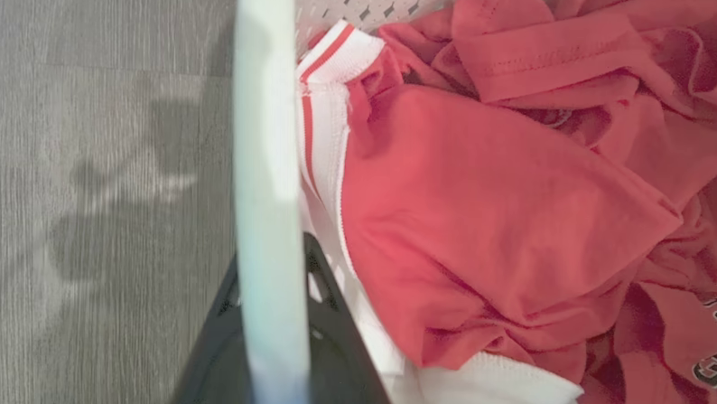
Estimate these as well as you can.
Estimate the camera's range to the point at [393, 317]. Roughly 17.5cm
Give me the range from the camera to the point at [407, 183]. Roughly 17.5cm
Compared with the point at [153, 161], is the point at [582, 53] farther from the camera? Reply YES or NO. NO
does the camera sit more than 30cm from the point at [315, 198]
Reply YES or NO. NO
